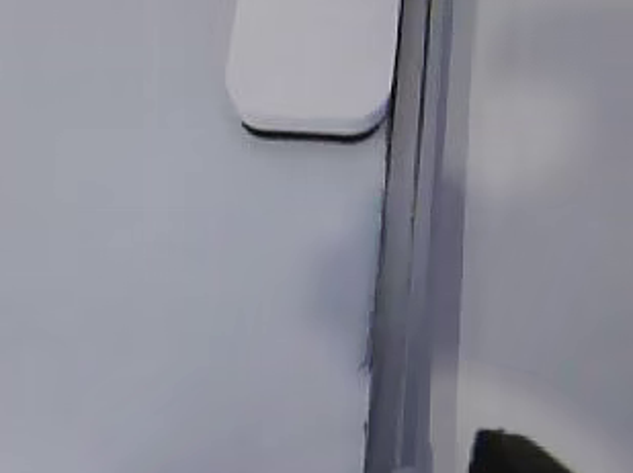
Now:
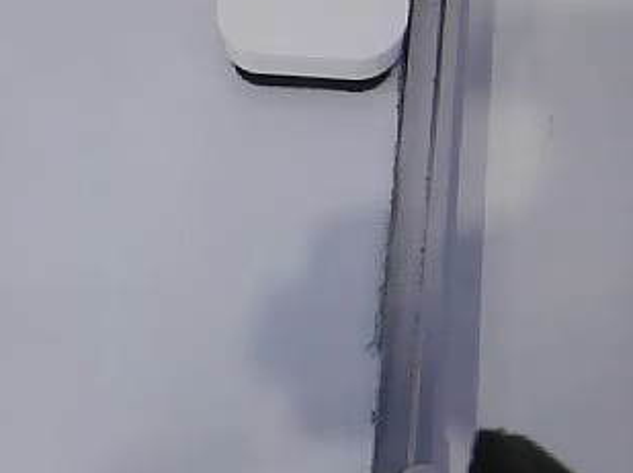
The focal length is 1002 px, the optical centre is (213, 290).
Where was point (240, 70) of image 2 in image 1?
[248, 127]
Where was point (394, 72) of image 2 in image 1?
[381, 127]
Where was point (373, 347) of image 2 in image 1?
[365, 366]
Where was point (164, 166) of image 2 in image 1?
[181, 210]
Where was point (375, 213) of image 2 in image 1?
[366, 250]
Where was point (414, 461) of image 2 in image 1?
[401, 464]
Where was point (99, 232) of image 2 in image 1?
[124, 268]
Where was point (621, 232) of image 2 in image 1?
[580, 264]
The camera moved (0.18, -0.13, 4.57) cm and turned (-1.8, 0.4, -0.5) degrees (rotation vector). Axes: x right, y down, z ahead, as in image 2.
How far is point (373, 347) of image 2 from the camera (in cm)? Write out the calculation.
In image 1: (365, 366)
Lens distortion: small
With the camera's turn undone = (365, 366) rotated by (1.8, -0.4, 0.5) degrees = (357, 336)
Shift in x = 357 − 373 = -16 px
Pixels from centre = 357 − 213 = 144 px
Depth = (focal length × move right − pixels from centre × move ahead) ÷ shift = (1002 × 0.18 − 144 × 4.57) ÷ (-16) = (180.36 − 658.08) ÷ (-16) = -477.72 ÷ (-16) = 29.9 cm
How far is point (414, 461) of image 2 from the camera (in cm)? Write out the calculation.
In image 1: (401, 464)
Lens distortion: small
With the camera's turn undone = (401, 464) rotated by (1.8, -0.4, 0.5) degrees = (391, 433)
Shift in y = 433 − 461 = -28 px
Pixels from centre = 433 − 290 = 143 px
Depth = (focal length × move down − pixels from centre × move ahead) ÷ shift = (1002 × (-0.13) − 143 × 4.57) ÷ (-28) = (-130.26 − 653.51) ÷ (-28) = -783.77 ÷ (-28) = 28.0 cm
